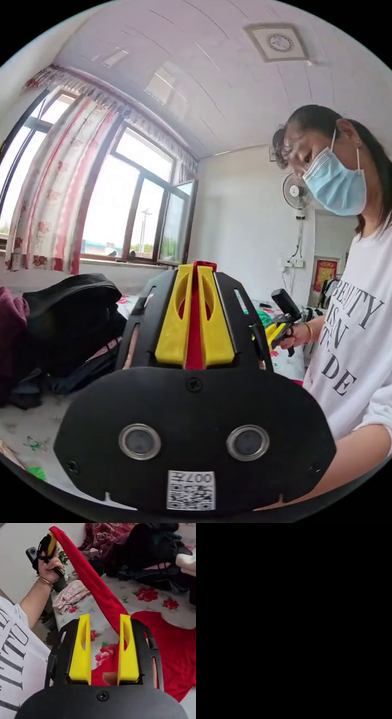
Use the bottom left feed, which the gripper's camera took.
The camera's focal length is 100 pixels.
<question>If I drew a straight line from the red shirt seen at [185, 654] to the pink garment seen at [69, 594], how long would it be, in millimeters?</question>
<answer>Approximately 786 mm.</answer>
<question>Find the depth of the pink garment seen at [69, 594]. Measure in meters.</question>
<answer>Approximately 0.76 m.</answer>
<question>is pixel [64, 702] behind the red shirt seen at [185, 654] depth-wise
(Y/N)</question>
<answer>N.</answer>
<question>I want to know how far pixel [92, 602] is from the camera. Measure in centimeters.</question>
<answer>Approximately 69 cm.</answer>
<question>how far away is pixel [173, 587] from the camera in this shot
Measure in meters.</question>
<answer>Approximately 0.42 m.</answer>
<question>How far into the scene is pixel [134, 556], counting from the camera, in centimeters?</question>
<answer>Approximately 45 cm.</answer>
